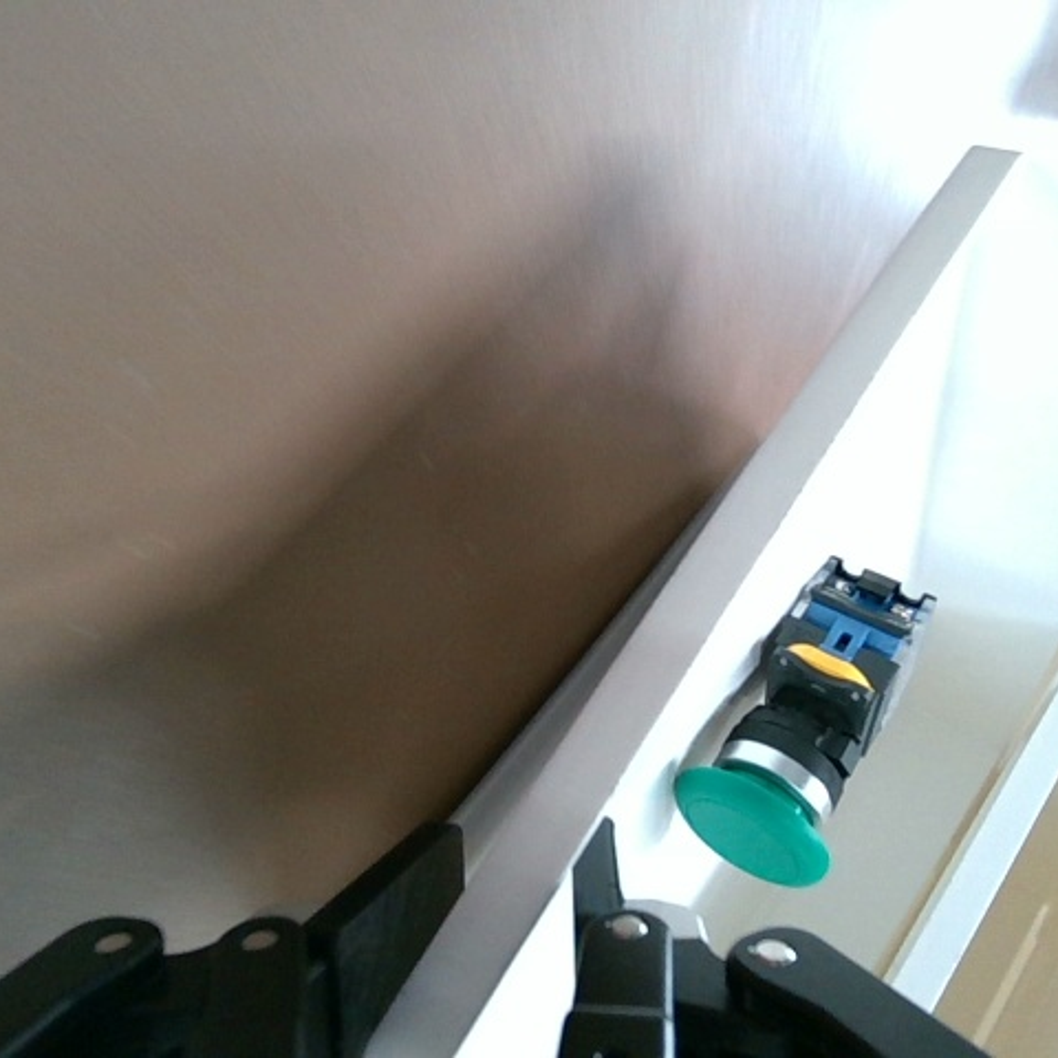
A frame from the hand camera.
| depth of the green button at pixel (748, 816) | 0.188m |
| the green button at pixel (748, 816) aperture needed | 0.035m |
